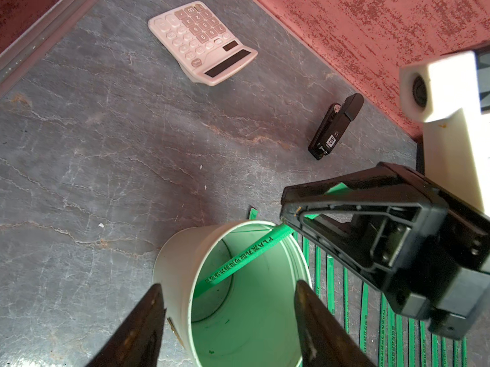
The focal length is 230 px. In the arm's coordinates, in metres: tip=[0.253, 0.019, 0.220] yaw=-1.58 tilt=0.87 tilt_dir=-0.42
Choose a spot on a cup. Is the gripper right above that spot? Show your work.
Cup: at (174, 296)
Where the gripper would land: (189, 275)
Offset right in the image ≈ -0.003 m
Offset up in the image ≈ -0.017 m
Image right, in the arm's axes = (cos(yaw), sin(yaw)) = (cos(-1.58), sin(-1.58)) = (-0.009, -1.000)
Image up, in the arm's axes = (-sin(yaw), cos(yaw)) = (1.000, -0.009)
Move = offset right × image right + offset up × image up = -0.003 × (-0.009, -1.000) + (-0.017) × (1.000, -0.009) = (-0.017, 0.003) m
Target = tip + move = (0.253, 0.019) + (-0.017, 0.003) = (0.236, 0.022) m
Length of the move = √((-0.017)² + 0.003²) = 0.017 m
Lined up (within 0.02 m)? 0.017 < 0.02, so yes
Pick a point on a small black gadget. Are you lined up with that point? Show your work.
Small black gadget: at (335, 127)
Where the gripper would land: (189, 275)
Offset right in the image ≈ 0.300 m
Offset up in the image ≈ 0.212 m
Image right, in the arm's axes = (cos(yaw), sin(yaw)) = (cos(-1.58), sin(-1.58)) = (-0.009, -1.000)
Image up, in the arm's axes = (-sin(yaw), cos(yaw)) = (1.000, -0.009)
Move = offset right × image right + offset up × image up = 0.300 × (-0.009, -1.000) + 0.212 × (1.000, -0.009) = (0.209, -0.302) m
Target = tip + move = (0.253, 0.019) + (0.209, -0.302) = (0.462, -0.283) m
Length of the move = √(0.209² + (-0.302)²) = 0.367 m
Lined up (within 0.02 m)? 0.367 ≥ 0.02, so no
